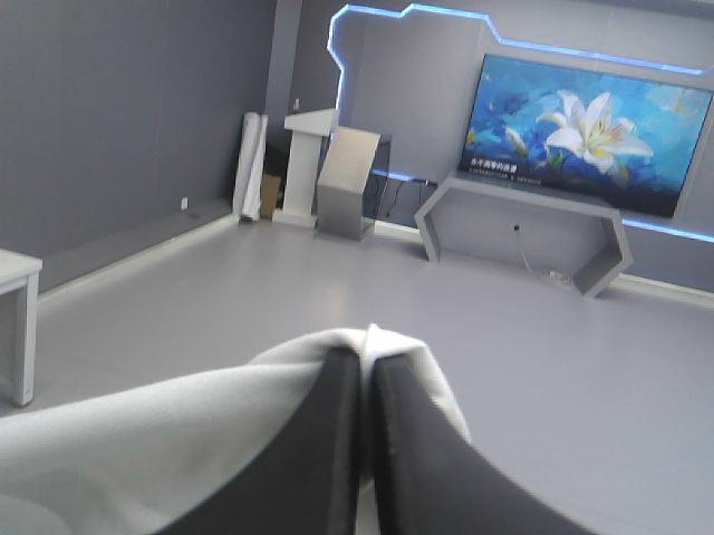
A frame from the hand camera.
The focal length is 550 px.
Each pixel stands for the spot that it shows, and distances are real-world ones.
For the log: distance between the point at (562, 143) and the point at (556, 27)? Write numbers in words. One hundred five centimetres
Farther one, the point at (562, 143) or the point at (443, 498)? The point at (562, 143)
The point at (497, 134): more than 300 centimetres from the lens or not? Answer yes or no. Yes
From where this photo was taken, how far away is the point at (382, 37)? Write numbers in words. Five hundred forty-nine centimetres
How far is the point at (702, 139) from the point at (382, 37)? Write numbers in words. Three hundred ten centimetres
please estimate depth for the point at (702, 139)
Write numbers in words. Four hundred ninety-nine centimetres
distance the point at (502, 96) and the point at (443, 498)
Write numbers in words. Five hundred sixty-three centimetres
